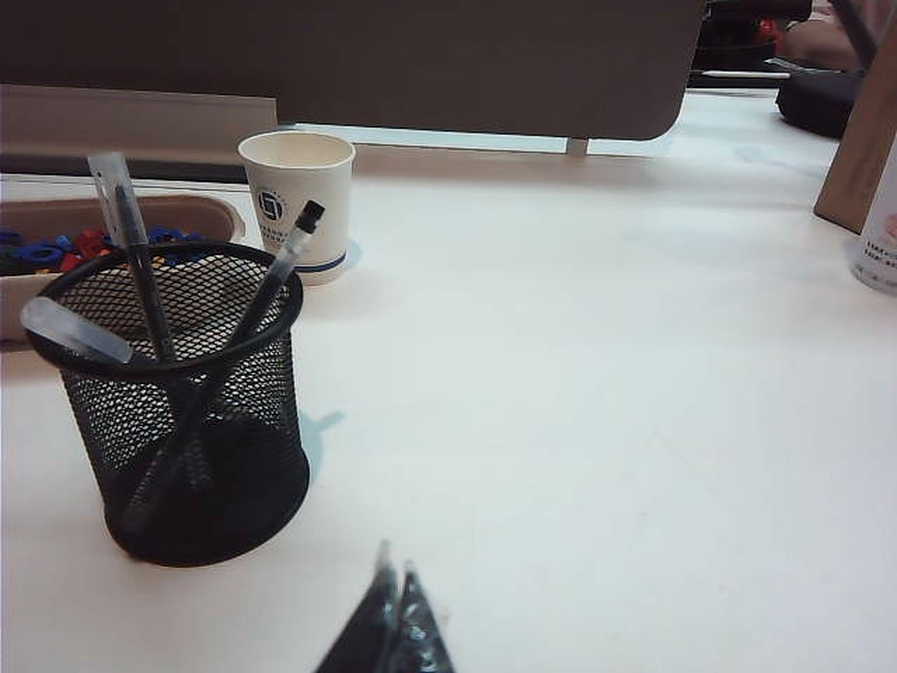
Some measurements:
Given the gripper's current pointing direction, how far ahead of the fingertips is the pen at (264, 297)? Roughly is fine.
~6 inches

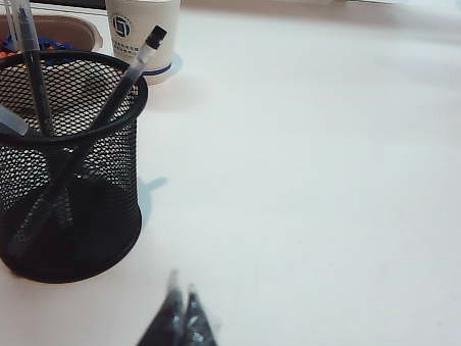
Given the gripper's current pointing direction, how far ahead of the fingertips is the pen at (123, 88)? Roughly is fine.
~6 inches

